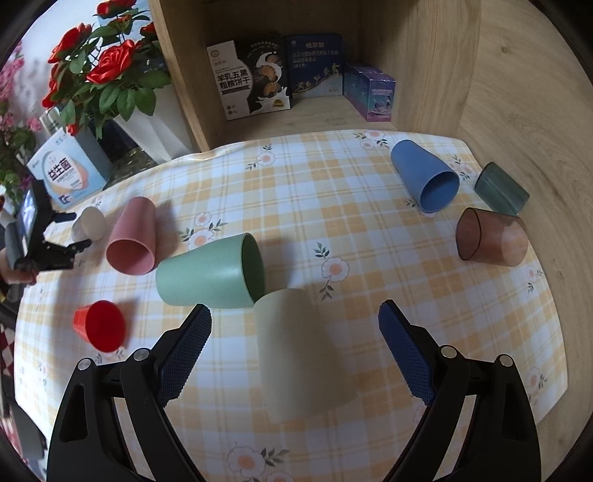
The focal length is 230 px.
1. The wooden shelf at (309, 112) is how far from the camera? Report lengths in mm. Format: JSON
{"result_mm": 509}
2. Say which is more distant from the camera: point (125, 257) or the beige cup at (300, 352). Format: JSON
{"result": "point (125, 257)"}
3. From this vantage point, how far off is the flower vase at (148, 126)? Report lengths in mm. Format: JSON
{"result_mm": 311}
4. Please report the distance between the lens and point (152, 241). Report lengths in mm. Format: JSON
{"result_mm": 264}
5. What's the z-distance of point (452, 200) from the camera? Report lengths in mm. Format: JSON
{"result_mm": 265}
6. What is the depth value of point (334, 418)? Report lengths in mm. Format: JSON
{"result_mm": 167}
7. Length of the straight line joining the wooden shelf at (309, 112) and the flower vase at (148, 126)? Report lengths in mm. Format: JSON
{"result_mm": 382}
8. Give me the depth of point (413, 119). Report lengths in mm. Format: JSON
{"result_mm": 374}
